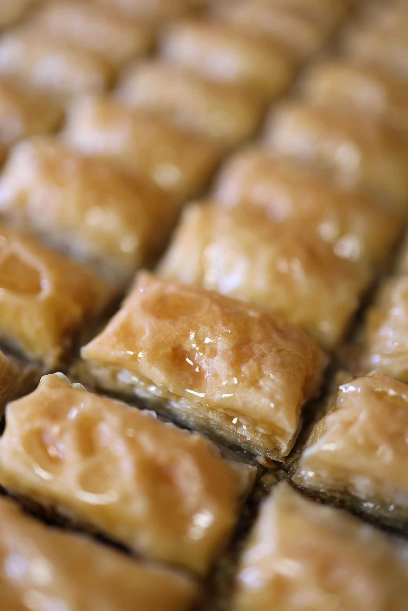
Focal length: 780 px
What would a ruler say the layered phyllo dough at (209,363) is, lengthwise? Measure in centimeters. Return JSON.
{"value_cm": 4.6}
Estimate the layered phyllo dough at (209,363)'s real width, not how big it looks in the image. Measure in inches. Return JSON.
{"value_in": 1.1}
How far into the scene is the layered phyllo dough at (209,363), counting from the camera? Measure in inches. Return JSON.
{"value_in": 6.6}
